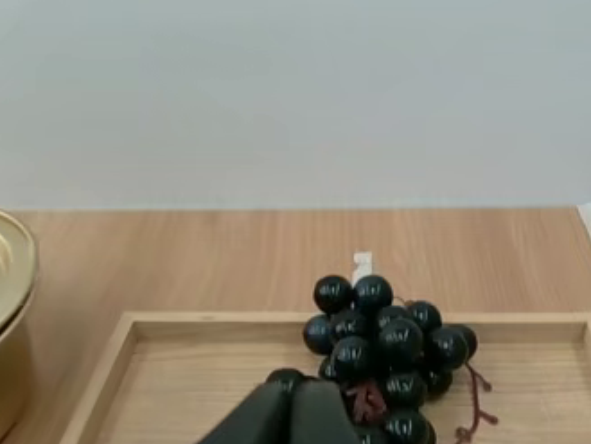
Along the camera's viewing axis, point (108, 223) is 0.522 m out.
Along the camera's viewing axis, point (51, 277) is 0.469 m out.
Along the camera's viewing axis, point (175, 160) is 0.508 m out.
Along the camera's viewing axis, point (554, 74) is 0.443 m out.
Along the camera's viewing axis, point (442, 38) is 0.438 m out.
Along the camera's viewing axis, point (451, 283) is 0.429 m out.
